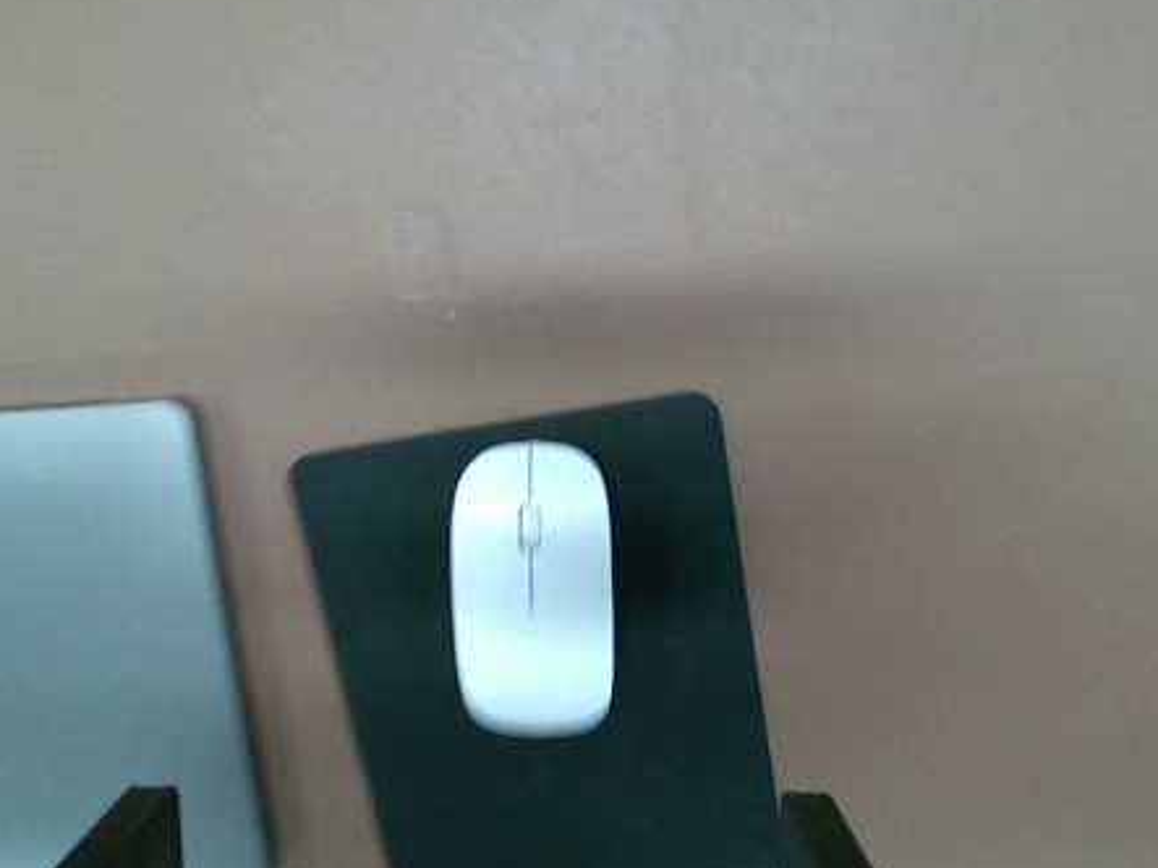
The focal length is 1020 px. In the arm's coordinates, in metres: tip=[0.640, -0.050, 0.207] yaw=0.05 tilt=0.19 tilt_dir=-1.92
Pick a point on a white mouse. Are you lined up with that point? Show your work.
White mouse: pixel (529, 511)
Going straight down, the gripper lands at: (561, 452)
Offset right in the picture ≈ -0.011 m
Offset up in the picture ≈ -0.018 m
Picture right, in the arm's axes = (cos(yaw), sin(yaw)) = (cos(0.05), sin(0.05)) = (0.999, 0.050)
Picture up, in the arm's axes = (-sin(yaw), cos(yaw)) = (-0.050, 0.999)
Move = offset right · picture right + offset up · picture up = -0.011 · (0.999, 0.050) + (-0.018) · (-0.050, 0.999) = (-0.010, -0.019) m
Goal = tip + move = (0.640, -0.050) + (-0.010, -0.019) = (0.630, -0.069) m
Distance to move = √((-0.010)² + (-0.019)²) = 0.021 m
Lined up (within 0.02 m)? 0.021 ≥ 0.02, so no
